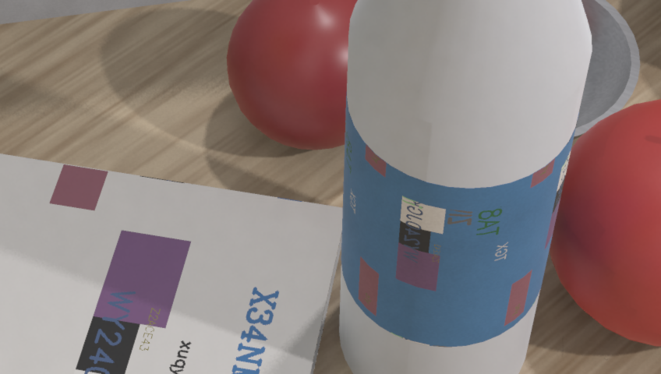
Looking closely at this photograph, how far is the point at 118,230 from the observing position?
505 mm

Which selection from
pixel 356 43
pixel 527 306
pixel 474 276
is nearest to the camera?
pixel 356 43

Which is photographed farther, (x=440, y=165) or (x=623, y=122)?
(x=623, y=122)

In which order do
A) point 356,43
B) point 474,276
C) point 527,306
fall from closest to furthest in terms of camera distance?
point 356,43, point 474,276, point 527,306

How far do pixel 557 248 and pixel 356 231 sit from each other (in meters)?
0.075

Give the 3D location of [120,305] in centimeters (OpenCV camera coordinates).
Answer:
(-6.6, 3.7, 48.8)

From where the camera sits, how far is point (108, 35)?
0.569m

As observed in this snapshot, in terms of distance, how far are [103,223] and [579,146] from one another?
15.5 centimetres

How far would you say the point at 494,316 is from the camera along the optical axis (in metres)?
0.437

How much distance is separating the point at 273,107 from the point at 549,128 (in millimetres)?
146

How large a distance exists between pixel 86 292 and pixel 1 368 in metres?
0.036

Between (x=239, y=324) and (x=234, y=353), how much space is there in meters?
0.010

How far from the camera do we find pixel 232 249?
0.501 m

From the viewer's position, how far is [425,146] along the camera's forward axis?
1.232ft

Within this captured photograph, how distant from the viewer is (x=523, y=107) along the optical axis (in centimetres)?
36.5

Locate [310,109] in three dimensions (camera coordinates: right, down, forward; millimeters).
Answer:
(-6, -25, 500)

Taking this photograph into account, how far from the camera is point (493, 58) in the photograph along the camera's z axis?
356 millimetres

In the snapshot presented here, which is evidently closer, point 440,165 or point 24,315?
point 440,165

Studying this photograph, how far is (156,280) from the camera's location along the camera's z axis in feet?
1.620

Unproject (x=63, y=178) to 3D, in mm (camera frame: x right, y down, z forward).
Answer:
(-89, -3, 518)

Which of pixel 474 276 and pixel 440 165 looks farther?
pixel 474 276

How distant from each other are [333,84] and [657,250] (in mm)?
118

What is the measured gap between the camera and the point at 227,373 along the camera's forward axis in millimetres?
473
